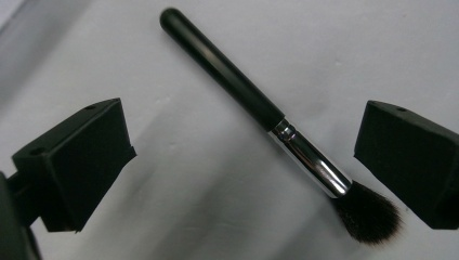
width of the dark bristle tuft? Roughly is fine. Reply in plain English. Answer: 3 centimetres, roughly.
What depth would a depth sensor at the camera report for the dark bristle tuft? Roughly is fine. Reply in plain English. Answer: It's roughly 12 centimetres from the lens.
